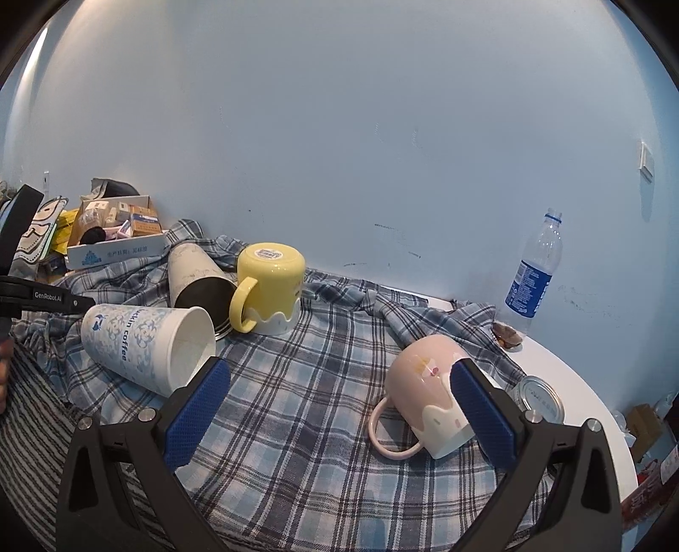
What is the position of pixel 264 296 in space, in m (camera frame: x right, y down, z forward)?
(-0.081, 0.014, 0.281)

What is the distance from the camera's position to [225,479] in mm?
138

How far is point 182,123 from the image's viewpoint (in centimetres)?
40.3

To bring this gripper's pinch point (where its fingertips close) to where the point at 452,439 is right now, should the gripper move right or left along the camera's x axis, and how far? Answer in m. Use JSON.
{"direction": "right", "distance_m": 0.081}

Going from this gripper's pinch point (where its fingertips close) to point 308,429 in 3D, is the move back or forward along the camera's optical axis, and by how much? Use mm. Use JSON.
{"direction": "forward", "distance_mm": 69}

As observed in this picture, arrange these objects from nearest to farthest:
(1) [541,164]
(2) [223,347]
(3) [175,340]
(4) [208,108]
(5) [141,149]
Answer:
(3) [175,340], (2) [223,347], (1) [541,164], (4) [208,108], (5) [141,149]

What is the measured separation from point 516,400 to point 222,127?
0.602 meters

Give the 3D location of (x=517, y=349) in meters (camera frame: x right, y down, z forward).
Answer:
(0.317, 0.115, 0.369)

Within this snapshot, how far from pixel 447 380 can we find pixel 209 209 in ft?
1.683

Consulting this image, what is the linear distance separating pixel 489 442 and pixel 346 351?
0.247 m

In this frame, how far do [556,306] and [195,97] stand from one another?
0.927 meters

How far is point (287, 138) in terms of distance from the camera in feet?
1.335

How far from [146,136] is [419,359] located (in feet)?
2.282

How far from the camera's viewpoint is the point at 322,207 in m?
0.453

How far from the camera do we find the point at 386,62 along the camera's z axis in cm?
32.5

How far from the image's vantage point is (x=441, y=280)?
0.478m

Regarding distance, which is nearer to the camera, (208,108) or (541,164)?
(541,164)

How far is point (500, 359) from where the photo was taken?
29.5cm

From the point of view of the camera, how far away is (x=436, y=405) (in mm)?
169

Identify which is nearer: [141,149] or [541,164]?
[541,164]

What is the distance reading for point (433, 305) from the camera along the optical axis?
1.511 feet

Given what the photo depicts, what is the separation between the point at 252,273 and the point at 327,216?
226 millimetres

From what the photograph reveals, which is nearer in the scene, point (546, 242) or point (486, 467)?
point (486, 467)

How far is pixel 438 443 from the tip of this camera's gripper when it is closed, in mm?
115

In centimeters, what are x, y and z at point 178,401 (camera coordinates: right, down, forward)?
(-5.4, 4.0, 7.0)

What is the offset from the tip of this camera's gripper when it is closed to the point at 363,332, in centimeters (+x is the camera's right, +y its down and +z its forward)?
(3.3, 2.8, 21.1)

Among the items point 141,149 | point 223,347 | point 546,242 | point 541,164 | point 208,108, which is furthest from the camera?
point 141,149
